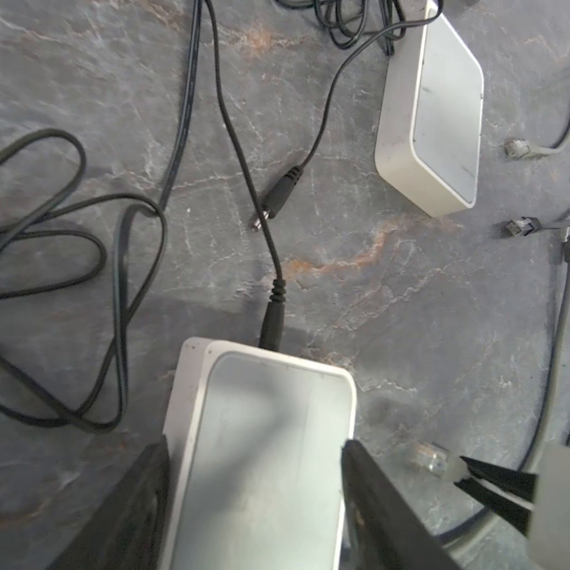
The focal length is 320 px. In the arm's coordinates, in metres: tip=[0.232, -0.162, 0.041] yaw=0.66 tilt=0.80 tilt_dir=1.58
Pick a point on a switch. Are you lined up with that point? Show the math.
Switch: at (274, 394)
Spot straight below the gripper: (235, 459)
Offset right in the picture ≈ 0.015 m
Offset up in the picture ≈ 0.016 m
Picture right, in the arm's axes = (cos(yaw), sin(yaw)) = (cos(0.66), sin(0.66)) = (0.790, 0.613)
Picture up, in the arm's axes = (-sin(yaw), cos(yaw)) = (-0.613, 0.790)
Move = offset right × picture right + offset up × picture up = 0.015 × (0.790, 0.613) + 0.016 × (-0.613, 0.790) = (0.002, 0.022) m
Goal = tip + move = (0.232, -0.162) + (0.002, 0.022) = (0.234, -0.140) m
Distance to move = √(0.002² + 0.022²) = 0.022 m
Lined up (within 0.02 m)? 0.022 ≥ 0.02, so no
